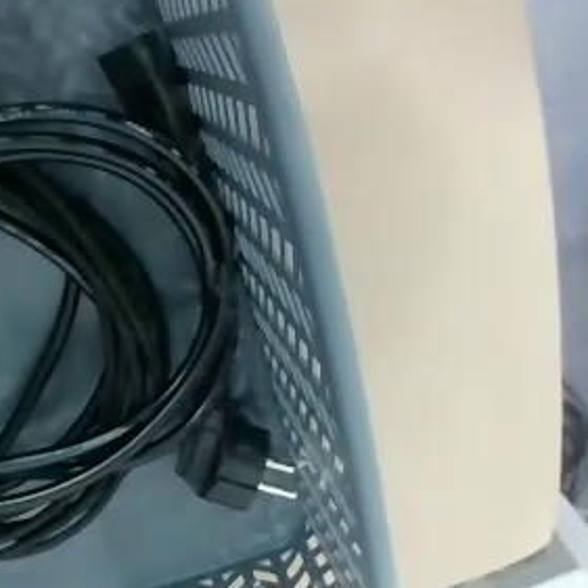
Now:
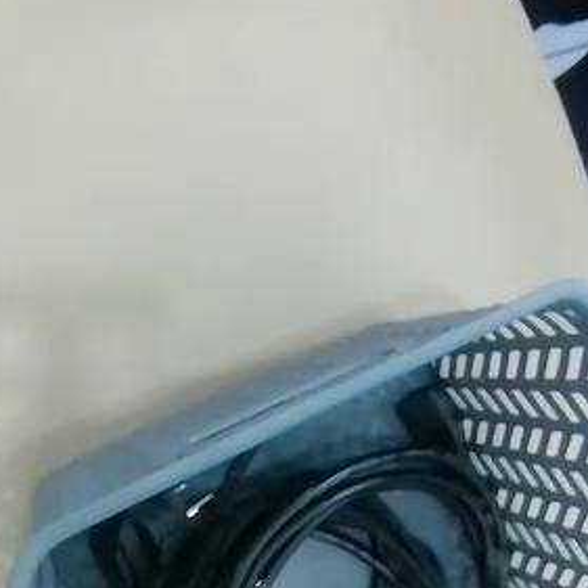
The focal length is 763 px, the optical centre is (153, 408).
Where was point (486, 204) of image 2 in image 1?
out of view
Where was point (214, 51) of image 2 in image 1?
out of view
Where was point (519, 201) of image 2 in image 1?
out of view
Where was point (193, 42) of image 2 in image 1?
out of view
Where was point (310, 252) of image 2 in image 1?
out of view
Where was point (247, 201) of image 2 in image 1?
out of view
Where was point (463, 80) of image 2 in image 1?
out of view
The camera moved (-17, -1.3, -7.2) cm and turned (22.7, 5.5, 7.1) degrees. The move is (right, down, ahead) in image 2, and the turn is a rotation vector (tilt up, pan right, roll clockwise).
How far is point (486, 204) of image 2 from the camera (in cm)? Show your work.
Match in image 1: out of view, so can't triangulate
Estimated depth ≈ 36.2 cm
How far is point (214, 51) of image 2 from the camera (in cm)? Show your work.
Match in image 1: out of view, so can't triangulate
Estimated depth ≈ 32.6 cm
